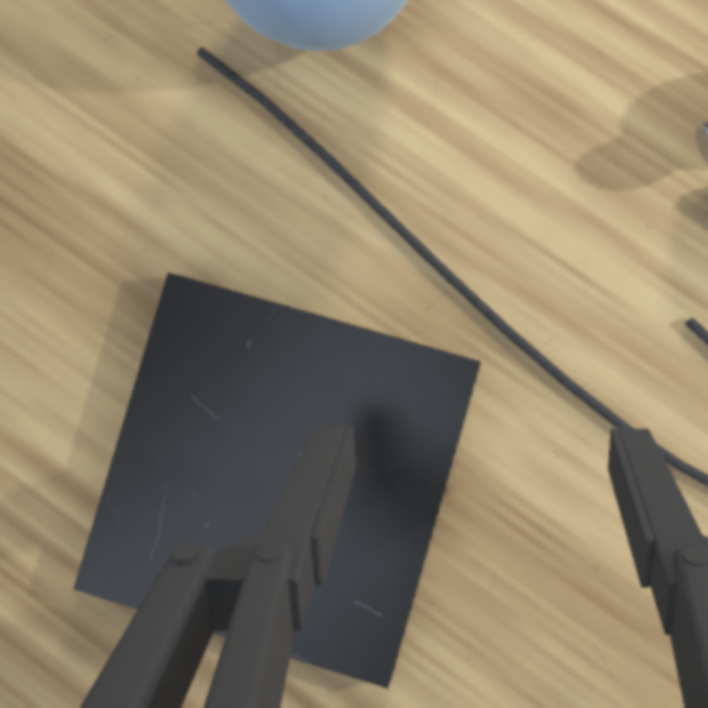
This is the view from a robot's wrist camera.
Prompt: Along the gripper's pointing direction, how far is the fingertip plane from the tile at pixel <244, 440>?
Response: 2.3 cm

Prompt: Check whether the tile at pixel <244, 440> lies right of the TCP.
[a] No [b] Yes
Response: a

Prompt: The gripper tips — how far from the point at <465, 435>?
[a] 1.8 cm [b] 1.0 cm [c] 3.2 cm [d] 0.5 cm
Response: c

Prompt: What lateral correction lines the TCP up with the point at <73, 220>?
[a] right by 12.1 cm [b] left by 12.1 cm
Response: b

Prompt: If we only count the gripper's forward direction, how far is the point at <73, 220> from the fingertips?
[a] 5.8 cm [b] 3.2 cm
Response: a

